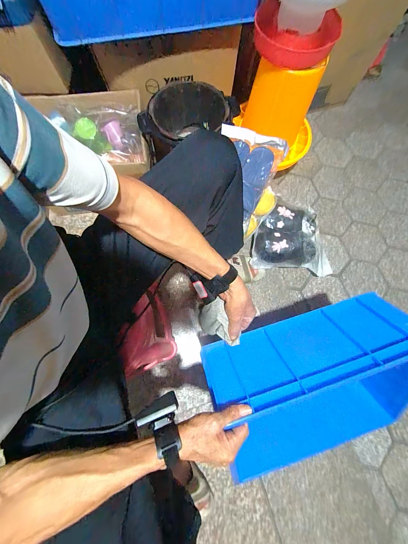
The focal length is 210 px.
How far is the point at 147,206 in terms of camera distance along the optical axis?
30.3cm

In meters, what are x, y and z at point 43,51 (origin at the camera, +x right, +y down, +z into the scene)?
(-0.487, -0.666, 0.637)

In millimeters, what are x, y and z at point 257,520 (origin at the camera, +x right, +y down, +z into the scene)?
(157, 728, 617)

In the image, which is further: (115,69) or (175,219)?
(115,69)

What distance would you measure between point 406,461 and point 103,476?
3.063 ft

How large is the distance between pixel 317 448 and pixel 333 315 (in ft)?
1.202

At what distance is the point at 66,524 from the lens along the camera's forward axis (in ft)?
0.816

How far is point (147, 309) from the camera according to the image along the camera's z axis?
535 millimetres

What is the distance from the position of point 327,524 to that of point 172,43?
1.448m

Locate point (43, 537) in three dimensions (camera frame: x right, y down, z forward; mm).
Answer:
(-179, 296, 235)

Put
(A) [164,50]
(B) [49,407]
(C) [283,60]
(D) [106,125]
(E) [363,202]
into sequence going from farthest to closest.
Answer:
(E) [363,202], (D) [106,125], (A) [164,50], (C) [283,60], (B) [49,407]

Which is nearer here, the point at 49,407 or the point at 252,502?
the point at 49,407

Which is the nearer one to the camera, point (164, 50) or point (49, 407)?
point (49, 407)

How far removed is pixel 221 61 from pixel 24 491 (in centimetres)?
109.7

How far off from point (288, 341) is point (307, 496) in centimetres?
51.8

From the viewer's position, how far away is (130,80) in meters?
0.731

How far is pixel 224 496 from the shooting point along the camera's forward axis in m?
0.636

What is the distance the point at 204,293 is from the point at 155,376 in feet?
1.484

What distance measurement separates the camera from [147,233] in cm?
32.3

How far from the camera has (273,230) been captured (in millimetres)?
744

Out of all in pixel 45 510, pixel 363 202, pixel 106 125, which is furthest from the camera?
pixel 363 202

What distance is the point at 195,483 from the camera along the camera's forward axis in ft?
1.906

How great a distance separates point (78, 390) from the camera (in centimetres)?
36.7
